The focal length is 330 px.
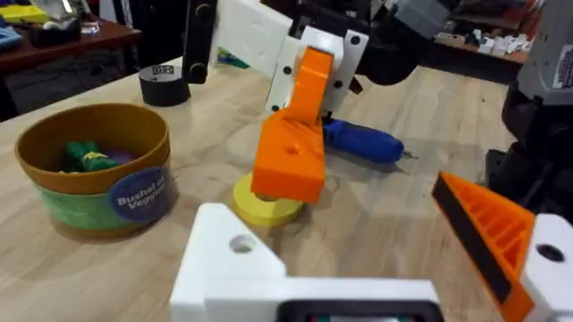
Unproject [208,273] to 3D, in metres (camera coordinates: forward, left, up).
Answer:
(0.118, 0.027, -0.039)

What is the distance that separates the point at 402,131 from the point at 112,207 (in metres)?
0.477

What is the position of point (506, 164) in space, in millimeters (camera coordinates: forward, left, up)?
(427, -292, 0)

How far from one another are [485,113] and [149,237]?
2.218 feet

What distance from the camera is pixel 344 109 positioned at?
0.642 meters

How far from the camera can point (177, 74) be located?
1.979 feet

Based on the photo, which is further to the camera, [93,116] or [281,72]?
[93,116]

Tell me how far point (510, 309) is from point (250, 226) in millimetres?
273

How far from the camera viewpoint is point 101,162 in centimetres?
32.9

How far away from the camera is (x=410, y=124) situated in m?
0.610

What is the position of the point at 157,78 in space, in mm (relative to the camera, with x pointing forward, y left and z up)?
(588, 229, 156)

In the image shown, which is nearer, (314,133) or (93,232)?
(314,133)

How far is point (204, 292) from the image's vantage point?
111 mm

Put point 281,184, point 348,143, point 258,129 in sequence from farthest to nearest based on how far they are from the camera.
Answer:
1. point 258,129
2. point 348,143
3. point 281,184

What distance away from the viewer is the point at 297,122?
208 mm

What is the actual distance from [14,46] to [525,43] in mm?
2173

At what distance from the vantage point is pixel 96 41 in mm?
1173

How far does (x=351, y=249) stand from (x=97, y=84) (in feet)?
9.591

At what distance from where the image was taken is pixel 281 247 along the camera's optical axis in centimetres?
35.5

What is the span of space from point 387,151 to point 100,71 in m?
3.128

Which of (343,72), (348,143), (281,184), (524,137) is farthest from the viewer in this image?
(348,143)

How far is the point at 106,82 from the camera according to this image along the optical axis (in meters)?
2.730

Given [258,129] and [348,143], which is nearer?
[348,143]
